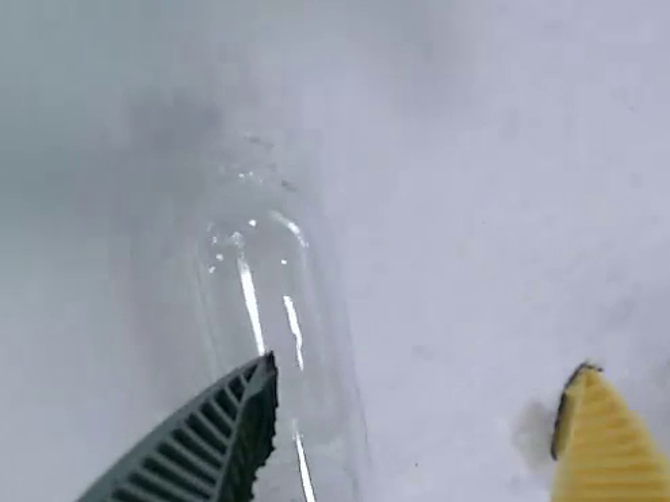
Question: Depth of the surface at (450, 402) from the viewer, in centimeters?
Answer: 19.4

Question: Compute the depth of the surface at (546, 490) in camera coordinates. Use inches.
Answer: 8.2

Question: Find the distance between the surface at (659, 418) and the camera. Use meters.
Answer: 0.199

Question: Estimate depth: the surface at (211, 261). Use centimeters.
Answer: 17.3

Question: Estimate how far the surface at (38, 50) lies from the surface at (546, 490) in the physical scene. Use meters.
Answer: 0.203

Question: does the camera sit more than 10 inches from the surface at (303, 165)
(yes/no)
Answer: no

